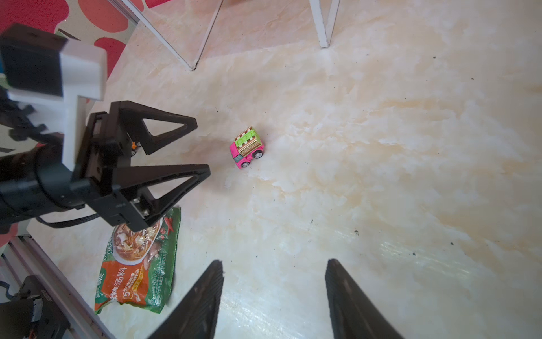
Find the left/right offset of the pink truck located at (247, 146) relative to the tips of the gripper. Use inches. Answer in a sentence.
Laterally, the pink truck located at (247, 146) lies away from the gripper tips by 1.2 inches to the left.

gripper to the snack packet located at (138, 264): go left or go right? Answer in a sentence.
Measured against the claw, the snack packet located at (138, 264) lies left.

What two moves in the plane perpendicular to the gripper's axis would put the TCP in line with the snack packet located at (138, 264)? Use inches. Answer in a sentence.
In the gripper's frame, pointing the fingers straight at the snack packet located at (138, 264) calls for a shift of 7.6 inches to the left and 6.3 inches down.

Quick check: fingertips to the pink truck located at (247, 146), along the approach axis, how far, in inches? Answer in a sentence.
Along where the gripper points, the separation between its tips and the pink truck located at (247, 146) is 6.4 inches.

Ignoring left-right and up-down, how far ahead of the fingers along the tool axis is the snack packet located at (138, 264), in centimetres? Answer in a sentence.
Measured along the approach axis, the fingertips are short of the snack packet located at (138, 264) by 12.2 centimetres.

